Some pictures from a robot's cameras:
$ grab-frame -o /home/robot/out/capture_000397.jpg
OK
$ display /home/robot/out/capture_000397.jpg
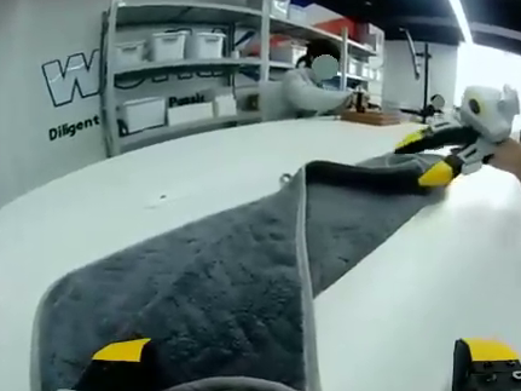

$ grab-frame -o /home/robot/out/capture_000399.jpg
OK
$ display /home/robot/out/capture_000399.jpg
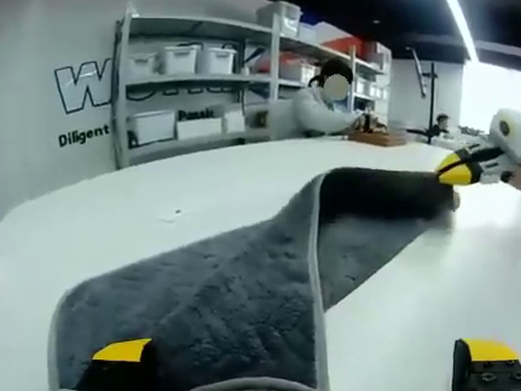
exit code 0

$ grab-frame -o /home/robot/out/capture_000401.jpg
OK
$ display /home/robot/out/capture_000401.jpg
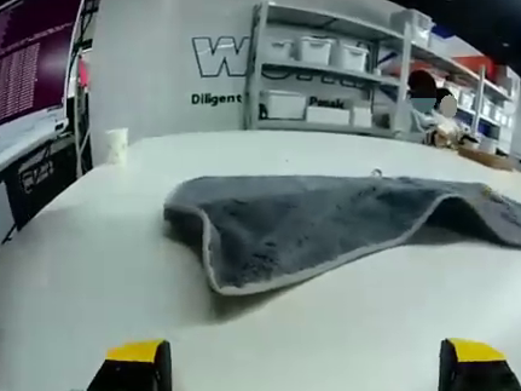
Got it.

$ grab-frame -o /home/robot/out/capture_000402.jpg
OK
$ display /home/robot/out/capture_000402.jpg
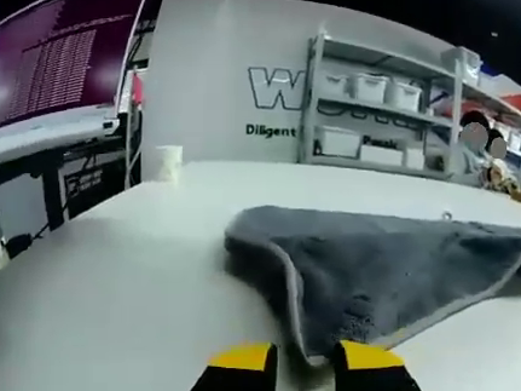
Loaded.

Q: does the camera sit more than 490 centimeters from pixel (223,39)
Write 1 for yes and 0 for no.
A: 0
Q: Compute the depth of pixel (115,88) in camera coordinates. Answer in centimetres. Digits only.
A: 26.4
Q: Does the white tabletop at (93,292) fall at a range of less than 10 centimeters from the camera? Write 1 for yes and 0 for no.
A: 0
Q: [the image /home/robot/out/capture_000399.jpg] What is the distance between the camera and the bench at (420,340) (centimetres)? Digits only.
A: 14.2
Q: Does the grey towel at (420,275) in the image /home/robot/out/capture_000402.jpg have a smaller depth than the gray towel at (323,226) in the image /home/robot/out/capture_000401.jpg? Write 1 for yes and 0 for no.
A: 1
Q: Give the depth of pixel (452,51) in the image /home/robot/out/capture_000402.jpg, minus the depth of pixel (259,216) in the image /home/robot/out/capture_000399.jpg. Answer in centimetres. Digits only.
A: 162.4
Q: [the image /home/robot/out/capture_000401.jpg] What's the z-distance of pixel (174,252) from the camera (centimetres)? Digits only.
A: 23.3
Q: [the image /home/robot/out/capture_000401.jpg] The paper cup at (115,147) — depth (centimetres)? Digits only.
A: 58.2
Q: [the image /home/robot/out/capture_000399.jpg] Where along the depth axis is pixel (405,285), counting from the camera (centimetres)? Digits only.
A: 20.9
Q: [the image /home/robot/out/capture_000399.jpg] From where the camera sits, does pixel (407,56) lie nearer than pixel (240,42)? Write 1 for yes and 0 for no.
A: 0
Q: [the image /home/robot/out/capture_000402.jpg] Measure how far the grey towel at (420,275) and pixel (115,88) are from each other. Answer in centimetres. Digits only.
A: 39.1
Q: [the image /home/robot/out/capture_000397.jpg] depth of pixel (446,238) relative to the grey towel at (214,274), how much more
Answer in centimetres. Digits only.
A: 4.3
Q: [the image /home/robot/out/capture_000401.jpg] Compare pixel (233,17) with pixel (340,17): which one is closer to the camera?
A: pixel (340,17)
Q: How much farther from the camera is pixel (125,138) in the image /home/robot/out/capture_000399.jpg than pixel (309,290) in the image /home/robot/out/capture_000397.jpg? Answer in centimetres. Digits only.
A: 161.6
